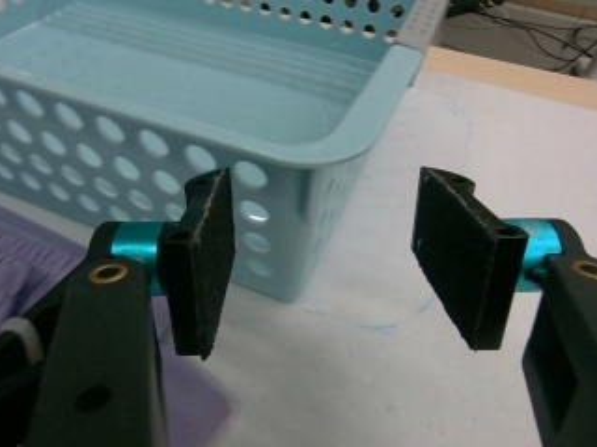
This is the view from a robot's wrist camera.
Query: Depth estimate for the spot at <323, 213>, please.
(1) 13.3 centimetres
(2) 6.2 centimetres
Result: (1) 13.3 centimetres
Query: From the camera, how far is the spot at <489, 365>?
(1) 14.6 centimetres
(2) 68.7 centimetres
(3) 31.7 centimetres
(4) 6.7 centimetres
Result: (1) 14.6 centimetres
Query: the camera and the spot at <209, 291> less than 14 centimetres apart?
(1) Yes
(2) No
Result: (1) Yes
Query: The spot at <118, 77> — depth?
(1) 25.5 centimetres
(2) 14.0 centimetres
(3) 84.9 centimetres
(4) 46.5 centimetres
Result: (1) 25.5 centimetres
